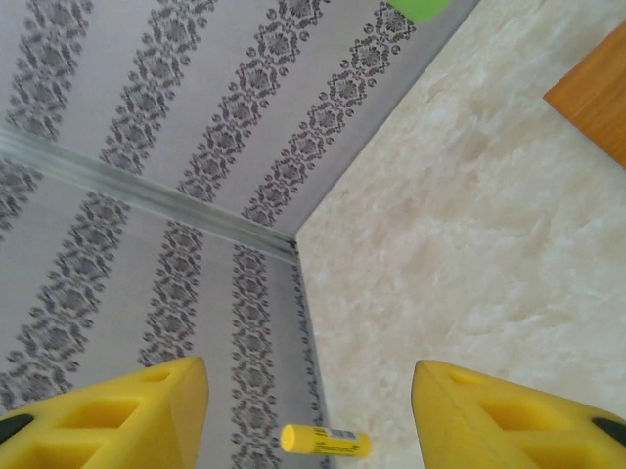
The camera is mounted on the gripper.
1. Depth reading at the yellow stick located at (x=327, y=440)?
In this image, the depth of the yellow stick located at (x=327, y=440) is roughly 15.9 in.
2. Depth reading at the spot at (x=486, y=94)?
In this image, the depth of the spot at (x=486, y=94) is roughly 18.1 in.
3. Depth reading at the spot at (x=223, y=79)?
In this image, the depth of the spot at (x=223, y=79) is roughly 23.4 in.
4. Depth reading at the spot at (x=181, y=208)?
In this image, the depth of the spot at (x=181, y=208) is roughly 28.2 in.
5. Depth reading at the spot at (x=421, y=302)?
In this image, the depth of the spot at (x=421, y=302) is roughly 17.3 in.
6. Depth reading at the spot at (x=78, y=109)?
In this image, the depth of the spot at (x=78, y=109) is roughly 23.2 in.
